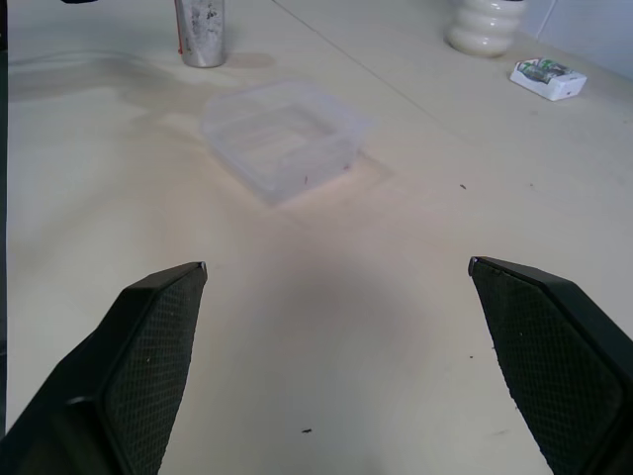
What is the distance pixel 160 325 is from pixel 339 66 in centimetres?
48.9

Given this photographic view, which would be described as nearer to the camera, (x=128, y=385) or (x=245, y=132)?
(x=128, y=385)

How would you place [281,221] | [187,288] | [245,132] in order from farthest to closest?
[245,132], [281,221], [187,288]

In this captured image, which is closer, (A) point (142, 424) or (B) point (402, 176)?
(A) point (142, 424)

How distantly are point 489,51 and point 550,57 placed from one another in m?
0.12

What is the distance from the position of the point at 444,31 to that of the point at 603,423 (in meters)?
0.72

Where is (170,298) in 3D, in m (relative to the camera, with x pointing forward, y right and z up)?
(0.079, -0.028, -0.013)

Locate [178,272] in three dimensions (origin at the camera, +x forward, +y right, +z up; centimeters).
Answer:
(8.8, -3.0, -0.8)

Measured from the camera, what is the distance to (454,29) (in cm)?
59.7

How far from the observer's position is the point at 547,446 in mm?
71

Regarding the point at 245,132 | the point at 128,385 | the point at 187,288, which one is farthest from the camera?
the point at 245,132

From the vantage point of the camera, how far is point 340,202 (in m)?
0.31

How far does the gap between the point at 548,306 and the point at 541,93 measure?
54.4cm

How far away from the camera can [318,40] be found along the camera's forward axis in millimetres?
557

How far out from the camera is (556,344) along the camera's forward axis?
6.9 centimetres

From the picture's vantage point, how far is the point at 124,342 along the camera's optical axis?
0.06 m

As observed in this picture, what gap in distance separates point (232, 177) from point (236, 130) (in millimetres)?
69

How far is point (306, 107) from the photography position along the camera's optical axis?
408mm

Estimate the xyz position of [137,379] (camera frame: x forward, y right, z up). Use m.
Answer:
(0.064, -0.028, -0.024)

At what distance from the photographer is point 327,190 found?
31.8cm

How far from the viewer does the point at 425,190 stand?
1.093ft
